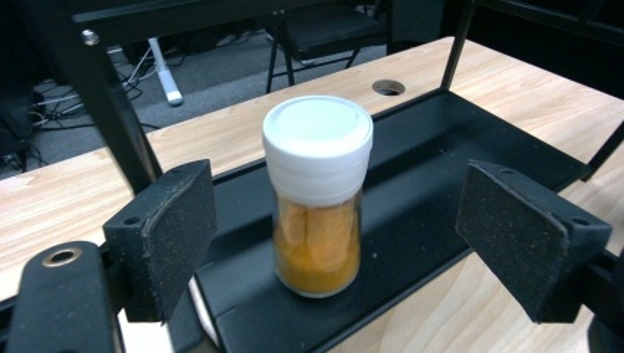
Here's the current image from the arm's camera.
To fit around the white flip-top lid, the fingers should spread 5.1 cm.
In this image, the depth of the white flip-top lid is roughly 15.7 cm.
